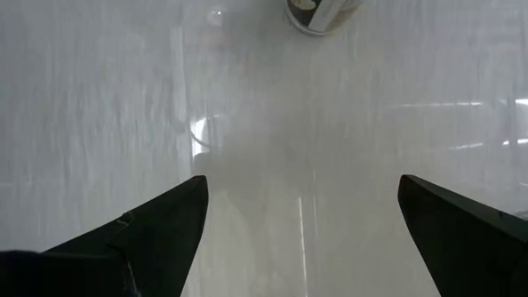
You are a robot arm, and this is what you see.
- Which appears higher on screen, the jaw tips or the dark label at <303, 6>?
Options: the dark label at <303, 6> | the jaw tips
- the dark label at <303, 6>
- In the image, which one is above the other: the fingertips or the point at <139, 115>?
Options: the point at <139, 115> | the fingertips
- the point at <139, 115>
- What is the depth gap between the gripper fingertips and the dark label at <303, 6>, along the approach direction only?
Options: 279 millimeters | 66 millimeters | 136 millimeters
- 136 millimeters
